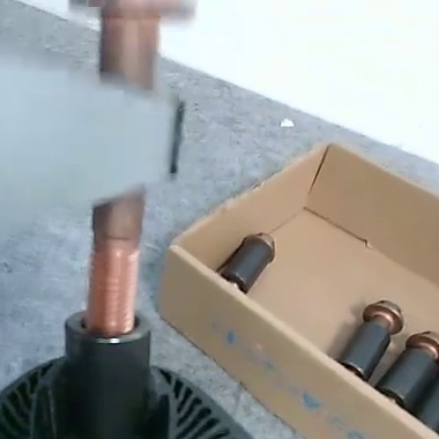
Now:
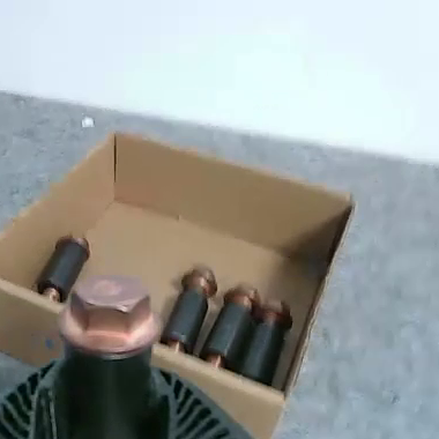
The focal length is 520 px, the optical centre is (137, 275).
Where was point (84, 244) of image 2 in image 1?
[272, 246]
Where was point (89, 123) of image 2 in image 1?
[289, 124]
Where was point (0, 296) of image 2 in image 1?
[198, 278]
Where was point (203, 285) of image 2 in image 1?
[389, 321]
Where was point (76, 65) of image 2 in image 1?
[292, 63]
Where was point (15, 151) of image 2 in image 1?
[212, 137]
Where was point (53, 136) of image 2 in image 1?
[251, 130]
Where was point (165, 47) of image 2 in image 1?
[394, 64]
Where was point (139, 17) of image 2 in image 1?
[376, 29]
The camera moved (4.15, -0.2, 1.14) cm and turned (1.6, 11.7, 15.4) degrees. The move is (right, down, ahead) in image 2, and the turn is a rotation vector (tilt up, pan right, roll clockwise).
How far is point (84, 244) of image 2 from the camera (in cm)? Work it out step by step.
Match in image 1: (272, 246)
Lens distortion: small
Corrected for the turn = (272, 246) rotated by (-1.6, -11.7, -15.4) degrees = (154, 241)
Shift in x = 154 - 84 = 70 px
Pixels from centre = 154 - 137 = 17 px
Depth = (focal length * move right - pixels from centre * move ahead) / shift = (520 * 4.15 - 17 * 1.14) / 70 = (2158 - 19.38) / 70 = 2138.62 / 70 = 30.6 cm
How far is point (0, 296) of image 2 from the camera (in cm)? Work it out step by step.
Match in image 1: (198, 278)
Lens distortion: small
Corrected for the turn = (198, 278) rotated by (-1.6, -11.7, -15.4) degrees = (93, 290)
Shift in x = 93 - 0 = 93 px
Pixels from centre = 93 - 137 = -44 px
Depth = (focal length * move right - pixels from centre * move ahead) / shift = (520 * 4.15 - (-44) * 1.14) / 93 = (2158 - (-50.16)) / 93 = 2208.16 / 93 = 23.7 cm
